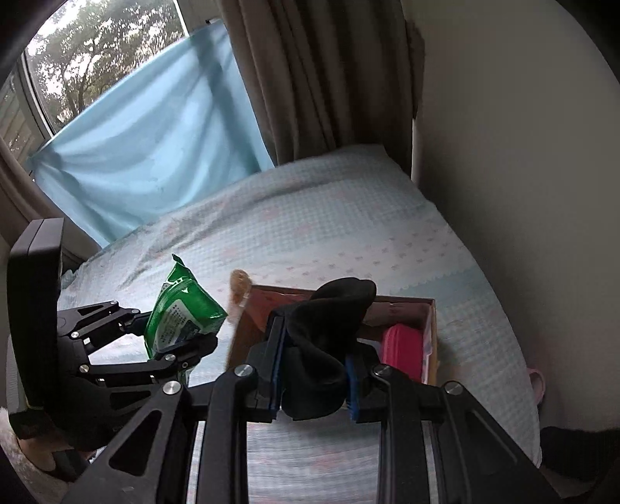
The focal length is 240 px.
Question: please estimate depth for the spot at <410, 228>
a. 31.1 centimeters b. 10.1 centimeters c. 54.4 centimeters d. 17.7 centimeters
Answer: c. 54.4 centimeters

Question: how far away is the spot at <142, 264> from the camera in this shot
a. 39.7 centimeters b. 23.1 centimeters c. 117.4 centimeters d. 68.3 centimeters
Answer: d. 68.3 centimeters

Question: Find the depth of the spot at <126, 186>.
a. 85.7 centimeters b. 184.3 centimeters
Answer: a. 85.7 centimeters

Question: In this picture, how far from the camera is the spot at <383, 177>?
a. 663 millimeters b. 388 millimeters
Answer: a. 663 millimeters

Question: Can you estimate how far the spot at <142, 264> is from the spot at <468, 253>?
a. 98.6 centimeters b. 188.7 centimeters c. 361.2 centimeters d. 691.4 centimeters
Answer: a. 98.6 centimeters

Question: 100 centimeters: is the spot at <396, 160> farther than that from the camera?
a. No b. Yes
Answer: a. No

